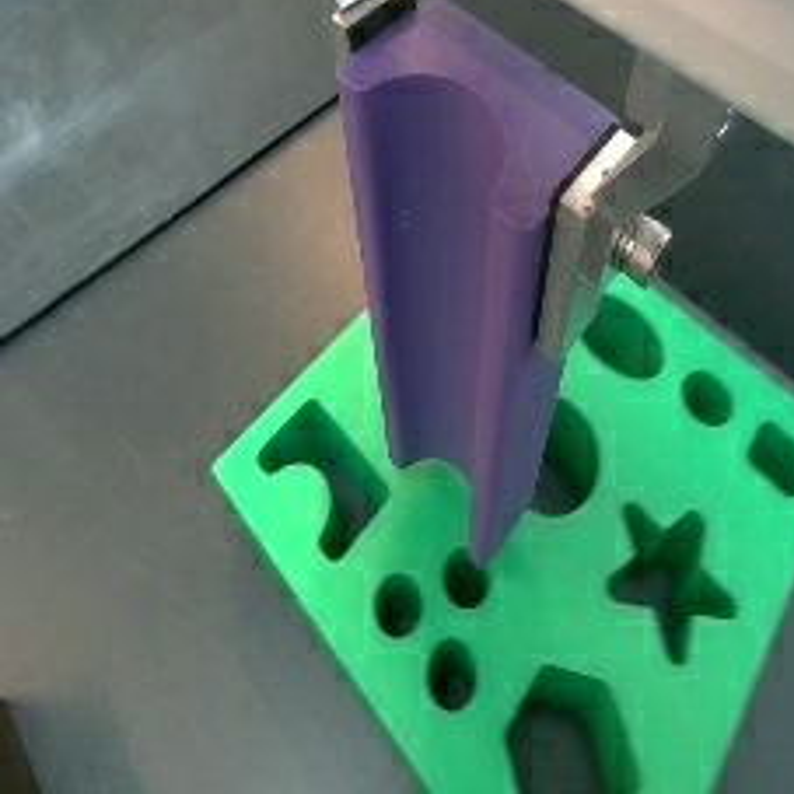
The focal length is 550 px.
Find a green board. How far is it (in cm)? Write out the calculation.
Position in the image: (606, 596)
Edge pixels: (376, 711), (737, 350)
Span in pixels = √((737 − 376)² + (711 − 350)²) = 511 px
True span ≈ 23.6 cm
Depth = focal length × true span ÷ span in pixels = 550 × 23.6 ÷ 511 = 25.4 cm
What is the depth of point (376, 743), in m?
0.260
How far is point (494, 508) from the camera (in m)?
0.181
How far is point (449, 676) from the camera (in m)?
0.258
